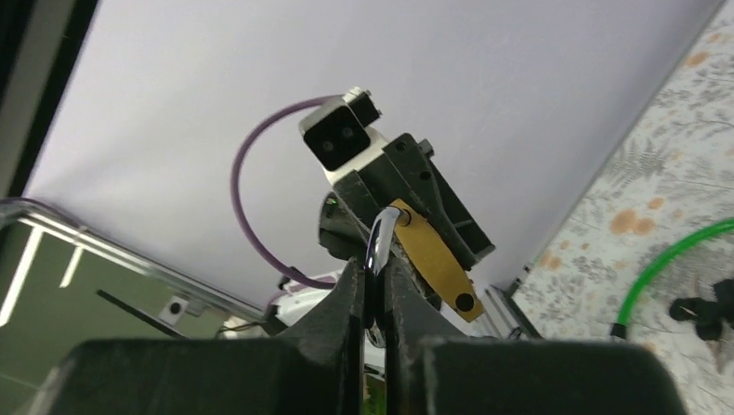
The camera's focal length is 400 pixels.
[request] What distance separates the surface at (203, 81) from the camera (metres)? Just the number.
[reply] 0.735
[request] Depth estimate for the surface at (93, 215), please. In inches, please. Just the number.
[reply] 31.5
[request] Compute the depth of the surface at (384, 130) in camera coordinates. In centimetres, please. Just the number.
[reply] 77.5
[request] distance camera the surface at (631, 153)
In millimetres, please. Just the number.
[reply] 678
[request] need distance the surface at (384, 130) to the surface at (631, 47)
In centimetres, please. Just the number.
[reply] 49.6
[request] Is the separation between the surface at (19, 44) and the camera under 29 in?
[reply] No
